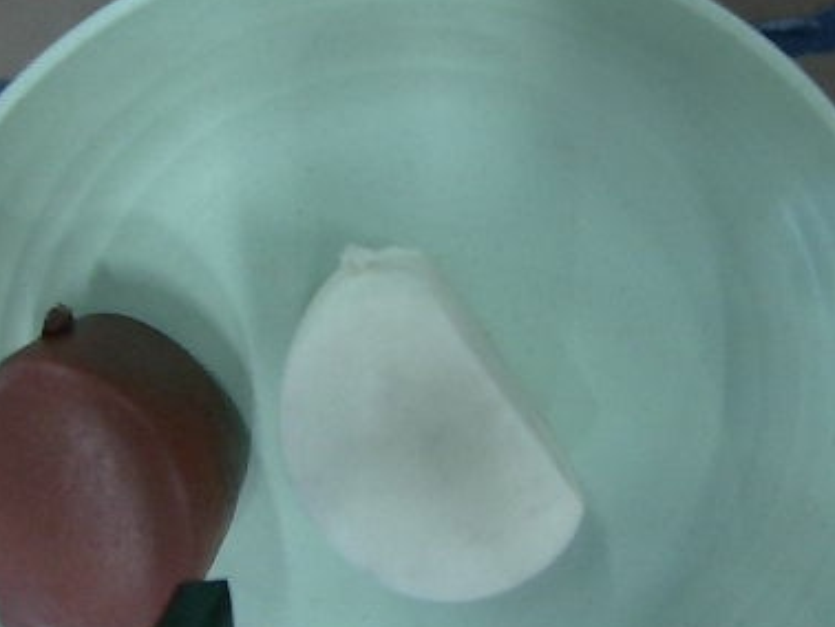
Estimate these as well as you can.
If a spotlight sweeping sideways lit the reddish-brown bun seen at (98, 513) first and then the white bun seen at (427, 453), which way was it moving, left or right?

right

When the green plate seen at (719, 190) is dragged toward the photo's centre, which side of it leads, right or left?

left

If a left-to-right scan line sweeps across the photo, does it pass the gripper after or before the reddish-brown bun seen at (98, 513)?

after

If the robot shifts sideways to the camera's left, does it go away from or toward the green plate seen at (719, 190)?

away from

